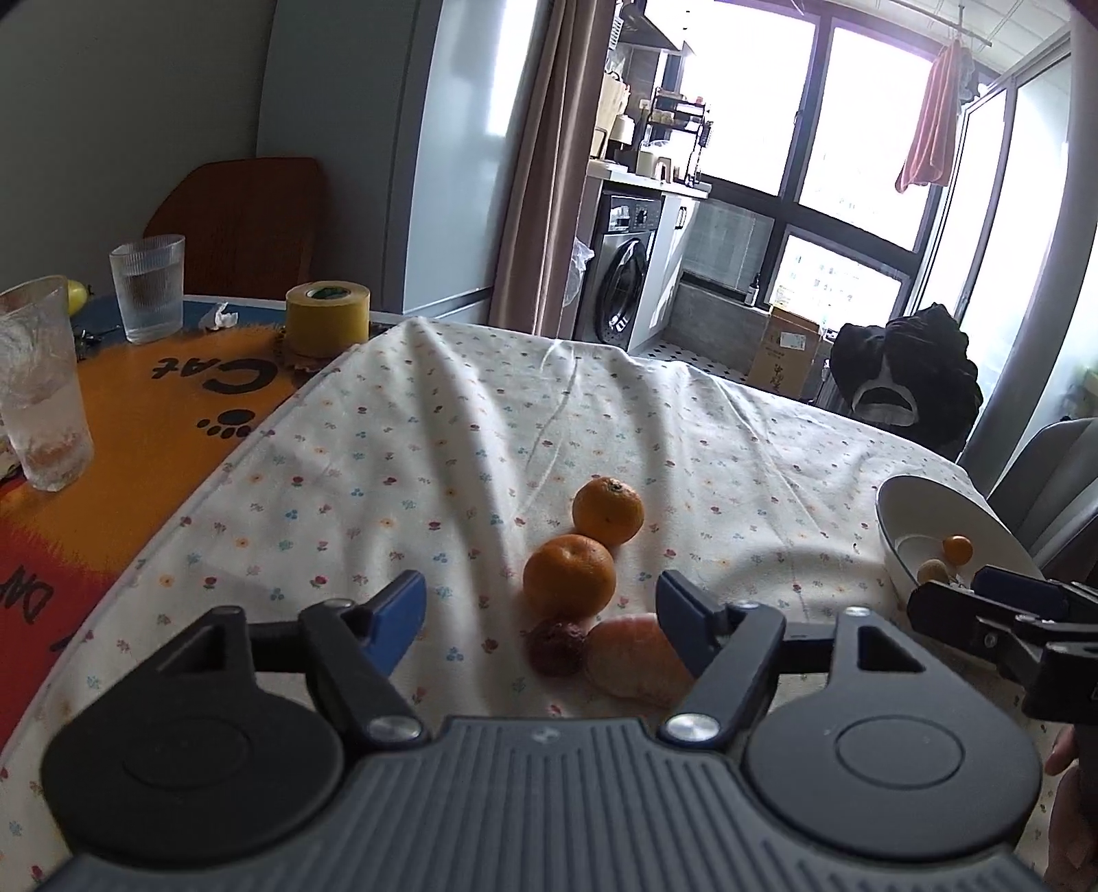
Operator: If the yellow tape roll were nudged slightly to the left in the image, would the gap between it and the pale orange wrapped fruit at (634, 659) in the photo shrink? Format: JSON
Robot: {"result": "no"}
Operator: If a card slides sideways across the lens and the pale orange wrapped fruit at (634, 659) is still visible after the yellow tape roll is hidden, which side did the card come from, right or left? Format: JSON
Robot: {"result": "left"}
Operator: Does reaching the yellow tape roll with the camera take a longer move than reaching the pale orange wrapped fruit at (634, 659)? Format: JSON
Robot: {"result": "yes"}
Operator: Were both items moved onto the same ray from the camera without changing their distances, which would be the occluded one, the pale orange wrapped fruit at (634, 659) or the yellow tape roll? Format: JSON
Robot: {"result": "the yellow tape roll"}
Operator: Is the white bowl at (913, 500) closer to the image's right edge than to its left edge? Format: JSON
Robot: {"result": "yes"}
